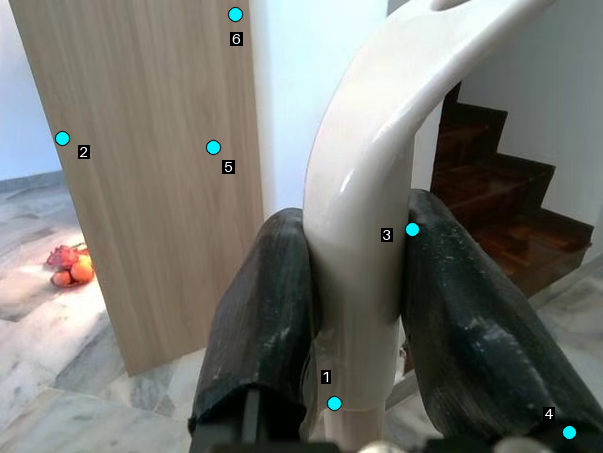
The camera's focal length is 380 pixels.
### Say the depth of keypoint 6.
0.840 metres

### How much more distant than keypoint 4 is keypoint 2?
0.712 metres

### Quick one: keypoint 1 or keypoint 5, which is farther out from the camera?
Keypoint 5

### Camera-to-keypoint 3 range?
0.074 metres

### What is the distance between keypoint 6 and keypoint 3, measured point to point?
0.910 metres

